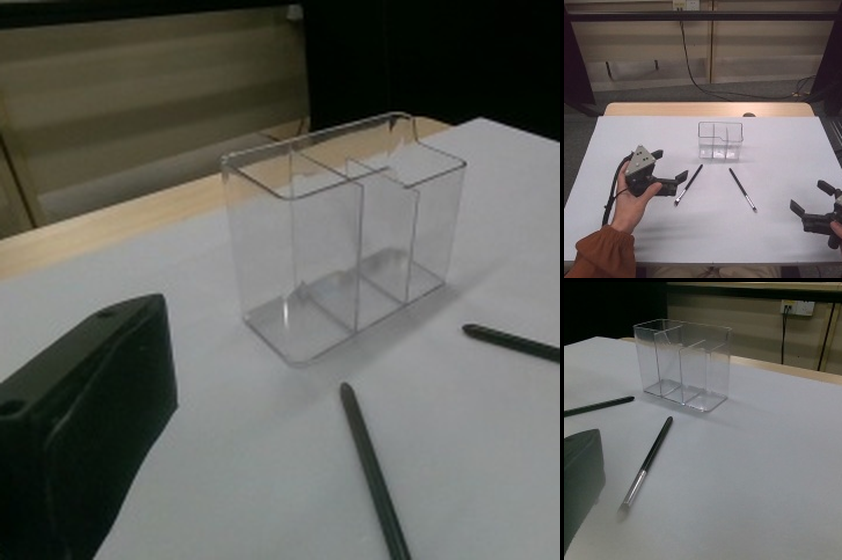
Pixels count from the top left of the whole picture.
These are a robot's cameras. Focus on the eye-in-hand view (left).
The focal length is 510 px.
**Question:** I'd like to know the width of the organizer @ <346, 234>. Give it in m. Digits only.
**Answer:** 0.131

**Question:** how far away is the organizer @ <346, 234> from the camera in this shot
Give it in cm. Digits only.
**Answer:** 24.7

